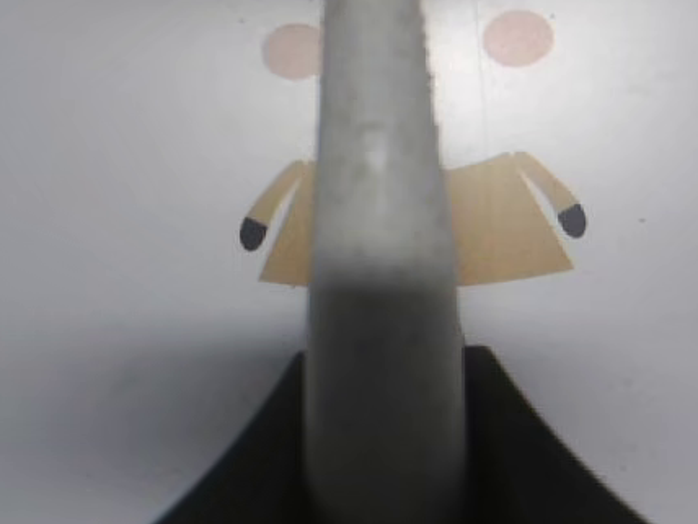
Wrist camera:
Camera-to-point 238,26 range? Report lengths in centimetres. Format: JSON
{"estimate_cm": 16.0}
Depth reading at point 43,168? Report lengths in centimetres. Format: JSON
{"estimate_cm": 16.8}
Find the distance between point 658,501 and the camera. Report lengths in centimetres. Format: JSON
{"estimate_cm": 15.5}
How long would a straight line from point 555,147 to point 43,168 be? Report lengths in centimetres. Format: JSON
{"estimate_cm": 10.3}
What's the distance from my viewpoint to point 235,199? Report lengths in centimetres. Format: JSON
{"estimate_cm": 16.3}
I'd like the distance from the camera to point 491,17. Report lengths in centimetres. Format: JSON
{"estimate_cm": 15.3}
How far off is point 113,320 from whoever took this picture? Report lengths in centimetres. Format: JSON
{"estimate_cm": 16.8}
